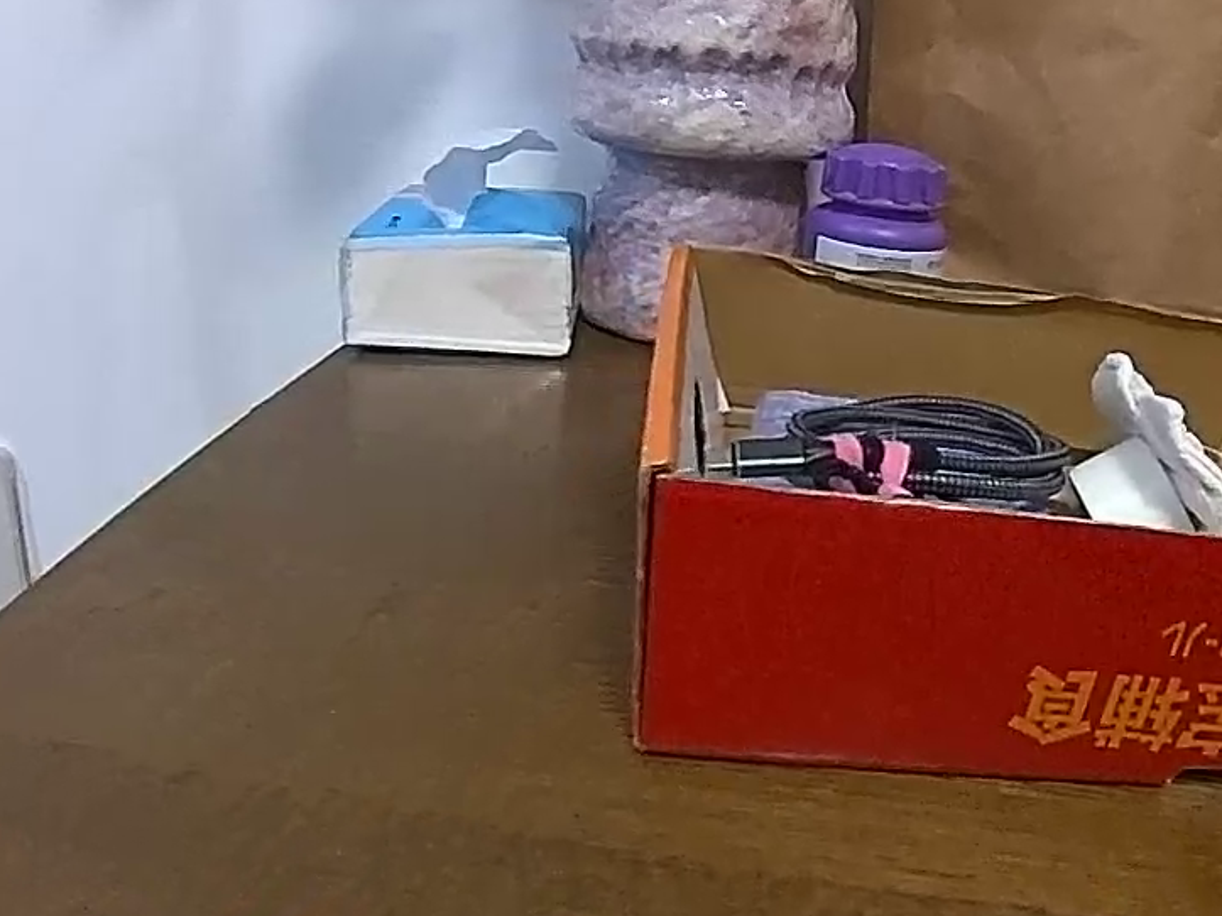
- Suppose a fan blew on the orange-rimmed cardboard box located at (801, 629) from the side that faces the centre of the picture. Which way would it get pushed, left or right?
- Right.
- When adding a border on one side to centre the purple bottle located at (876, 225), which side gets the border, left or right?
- Right.
